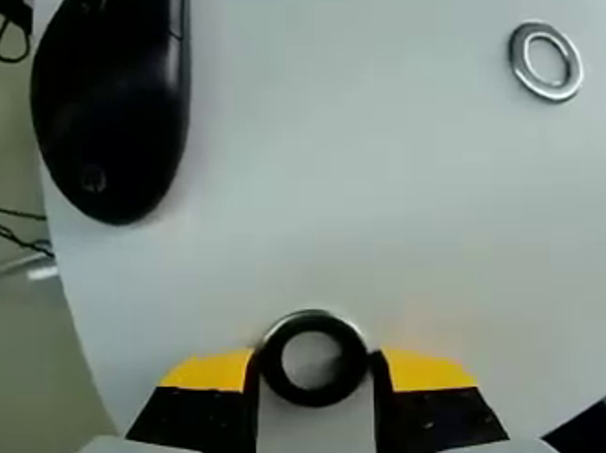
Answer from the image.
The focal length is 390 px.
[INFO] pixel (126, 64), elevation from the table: 1.0 inches.
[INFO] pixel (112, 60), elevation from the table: 1.0 inches.
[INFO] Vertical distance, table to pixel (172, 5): 0.9 inches.
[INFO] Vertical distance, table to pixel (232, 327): 0.0 inches.
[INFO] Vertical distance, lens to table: 5.5 inches.
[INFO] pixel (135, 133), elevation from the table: 0.8 inches.
